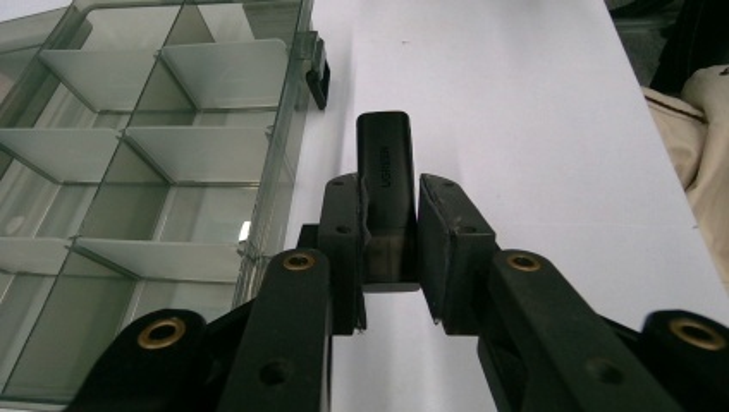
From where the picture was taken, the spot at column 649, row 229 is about 6.2 in away.
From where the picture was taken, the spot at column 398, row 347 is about 5.7 in away.
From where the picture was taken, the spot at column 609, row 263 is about 6.0 in away.
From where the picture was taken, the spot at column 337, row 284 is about 3.1 in away.
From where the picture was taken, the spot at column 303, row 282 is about 2.6 in away.
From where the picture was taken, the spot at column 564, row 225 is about 6.4 in away.
